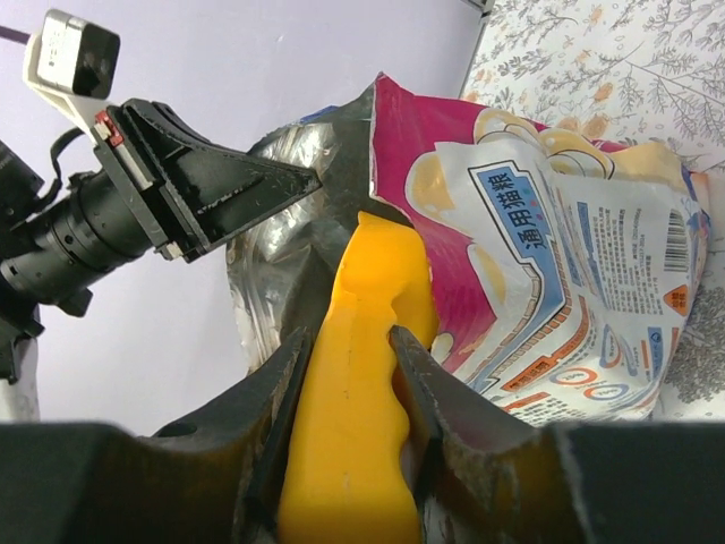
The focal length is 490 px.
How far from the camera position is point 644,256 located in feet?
1.001

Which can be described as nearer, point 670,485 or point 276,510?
point 670,485

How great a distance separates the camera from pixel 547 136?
299 mm

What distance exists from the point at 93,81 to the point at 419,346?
0.912 ft

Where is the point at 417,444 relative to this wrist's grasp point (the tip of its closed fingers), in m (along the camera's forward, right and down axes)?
(-0.060, 0.013, 0.011)

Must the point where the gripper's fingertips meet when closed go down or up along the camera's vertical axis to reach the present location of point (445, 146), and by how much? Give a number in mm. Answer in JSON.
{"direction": "up", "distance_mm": 84}

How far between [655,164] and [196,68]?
61.2 cm

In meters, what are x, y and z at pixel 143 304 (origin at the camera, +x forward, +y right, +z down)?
(0.746, -0.338, 0.050)

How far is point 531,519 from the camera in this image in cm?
4.2

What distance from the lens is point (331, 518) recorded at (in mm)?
74

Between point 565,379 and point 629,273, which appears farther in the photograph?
point 629,273

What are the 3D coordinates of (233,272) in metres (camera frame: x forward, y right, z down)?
(0.321, -0.085, 0.000)

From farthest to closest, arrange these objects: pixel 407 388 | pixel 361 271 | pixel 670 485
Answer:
pixel 361 271 > pixel 407 388 > pixel 670 485

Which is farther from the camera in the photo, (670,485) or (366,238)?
(366,238)

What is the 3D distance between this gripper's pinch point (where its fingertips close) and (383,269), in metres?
0.037

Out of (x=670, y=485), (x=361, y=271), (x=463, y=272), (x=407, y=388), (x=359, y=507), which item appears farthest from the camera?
(x=463, y=272)

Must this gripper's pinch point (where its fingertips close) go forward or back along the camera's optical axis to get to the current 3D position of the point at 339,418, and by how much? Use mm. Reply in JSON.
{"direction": "back", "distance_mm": 56}

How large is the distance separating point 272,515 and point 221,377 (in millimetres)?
792

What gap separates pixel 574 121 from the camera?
0.542m

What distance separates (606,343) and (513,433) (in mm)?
207

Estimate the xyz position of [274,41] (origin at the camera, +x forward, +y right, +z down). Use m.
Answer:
(0.724, -0.131, -0.341)

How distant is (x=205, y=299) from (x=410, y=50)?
20.66 inches

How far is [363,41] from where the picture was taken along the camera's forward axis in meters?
0.772

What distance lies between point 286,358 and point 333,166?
0.640 ft

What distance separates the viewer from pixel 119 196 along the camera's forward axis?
29.3cm

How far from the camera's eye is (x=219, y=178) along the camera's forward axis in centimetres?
30.4

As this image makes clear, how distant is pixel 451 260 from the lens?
0.206 meters
